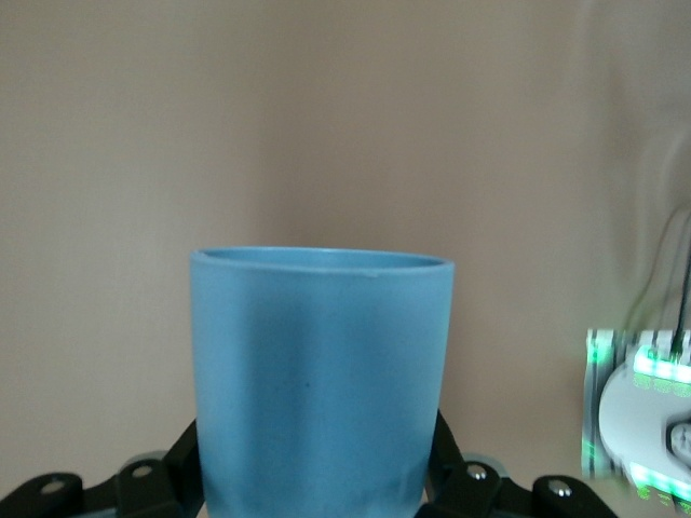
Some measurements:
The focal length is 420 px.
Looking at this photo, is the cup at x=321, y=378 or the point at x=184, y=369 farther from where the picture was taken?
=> The point at x=184, y=369 is further away.
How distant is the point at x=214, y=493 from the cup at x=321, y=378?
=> approx 2.0 inches
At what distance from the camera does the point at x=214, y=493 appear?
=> It's 4.4 inches away.
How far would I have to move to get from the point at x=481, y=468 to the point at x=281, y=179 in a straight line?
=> ~15.4 inches
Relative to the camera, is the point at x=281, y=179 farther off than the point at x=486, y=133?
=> no
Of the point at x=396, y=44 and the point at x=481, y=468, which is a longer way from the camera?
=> The point at x=396, y=44 is further.
